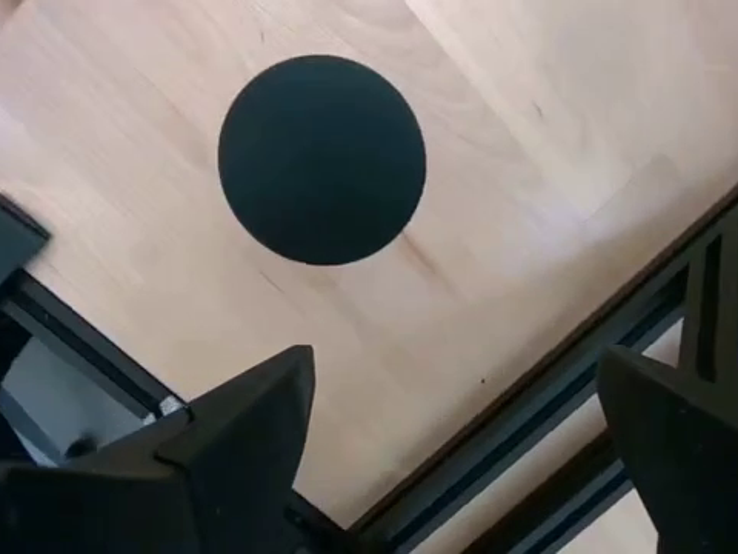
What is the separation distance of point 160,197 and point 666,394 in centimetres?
19.6

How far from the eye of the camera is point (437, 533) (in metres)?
0.252

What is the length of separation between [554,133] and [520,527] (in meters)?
0.192

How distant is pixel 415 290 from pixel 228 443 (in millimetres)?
163

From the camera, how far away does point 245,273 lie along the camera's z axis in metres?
0.220

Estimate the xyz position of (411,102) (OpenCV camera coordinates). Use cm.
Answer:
(1.8, -7.3, 20.7)

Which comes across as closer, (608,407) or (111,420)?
(608,407)

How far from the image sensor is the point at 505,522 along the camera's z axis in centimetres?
25.0

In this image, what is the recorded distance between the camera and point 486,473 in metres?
0.231

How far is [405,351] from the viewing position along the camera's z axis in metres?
0.232

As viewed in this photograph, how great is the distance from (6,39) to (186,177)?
0.078m

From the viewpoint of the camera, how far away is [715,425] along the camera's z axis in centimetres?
6.5

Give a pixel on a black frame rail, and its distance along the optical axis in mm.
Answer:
(540, 397), 224 mm

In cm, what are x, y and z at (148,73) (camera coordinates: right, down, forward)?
(-8.6, -7.9, 20.0)

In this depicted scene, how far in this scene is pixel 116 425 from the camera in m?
0.233

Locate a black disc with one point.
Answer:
(320, 159)

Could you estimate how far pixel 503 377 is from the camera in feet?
0.782

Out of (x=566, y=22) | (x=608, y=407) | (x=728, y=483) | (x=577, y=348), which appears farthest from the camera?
(x=577, y=348)

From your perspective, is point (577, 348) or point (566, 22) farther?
point (577, 348)
